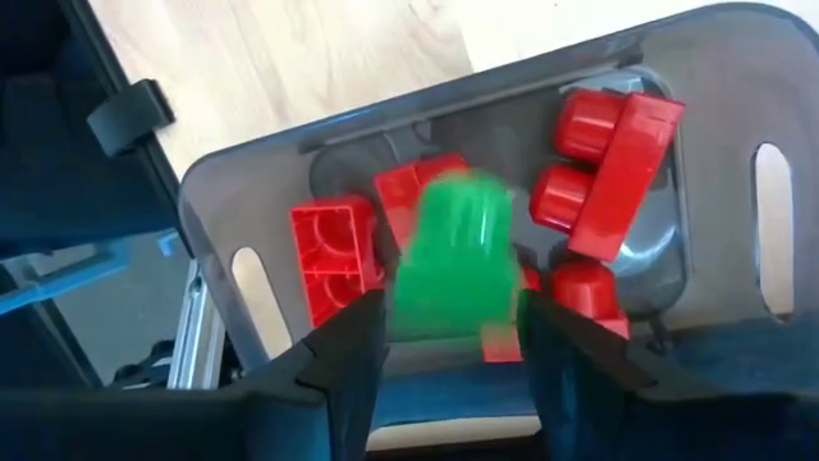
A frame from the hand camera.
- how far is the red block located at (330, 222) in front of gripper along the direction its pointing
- I'd say 9.5 centimeters.
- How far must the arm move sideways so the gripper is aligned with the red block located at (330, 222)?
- 5.1 centimeters left.
